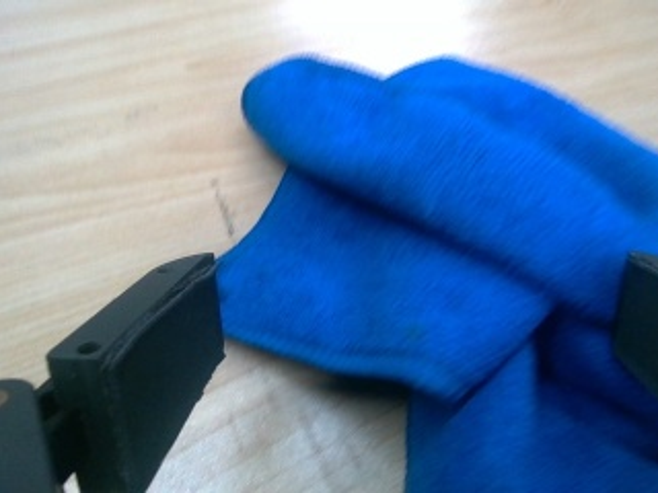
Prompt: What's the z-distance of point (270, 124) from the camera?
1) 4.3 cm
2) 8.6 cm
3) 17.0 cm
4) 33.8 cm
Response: 3

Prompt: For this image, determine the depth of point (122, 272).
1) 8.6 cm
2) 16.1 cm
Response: 2

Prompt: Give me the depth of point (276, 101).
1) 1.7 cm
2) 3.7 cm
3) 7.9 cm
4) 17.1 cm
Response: 4

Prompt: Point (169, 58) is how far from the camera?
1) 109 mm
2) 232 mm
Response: 2

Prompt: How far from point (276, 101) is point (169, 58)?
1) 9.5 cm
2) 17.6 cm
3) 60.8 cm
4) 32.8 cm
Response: 1

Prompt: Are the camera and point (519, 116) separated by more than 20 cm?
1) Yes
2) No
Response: 2

